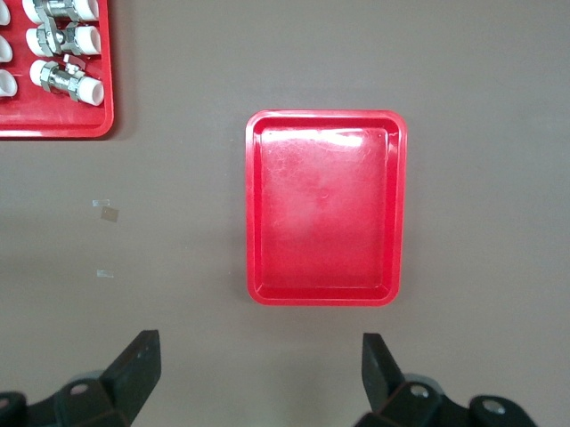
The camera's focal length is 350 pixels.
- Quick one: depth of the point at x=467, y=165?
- 59.4 centimetres
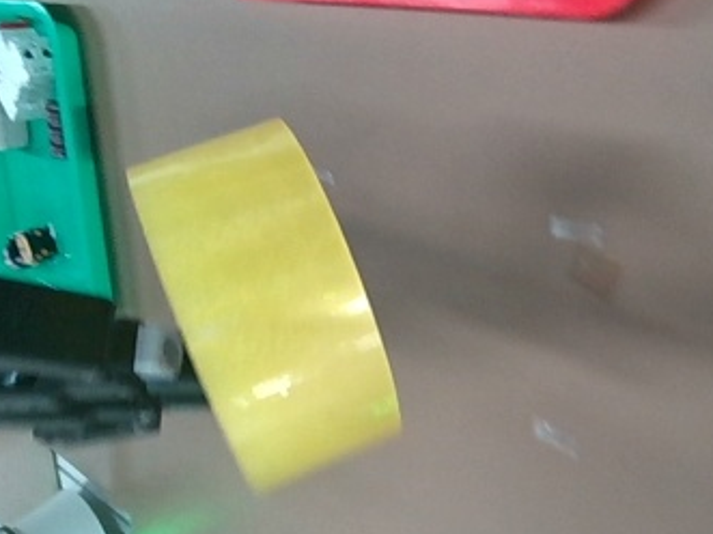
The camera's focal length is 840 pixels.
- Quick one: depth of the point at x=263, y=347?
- 28.8 centimetres
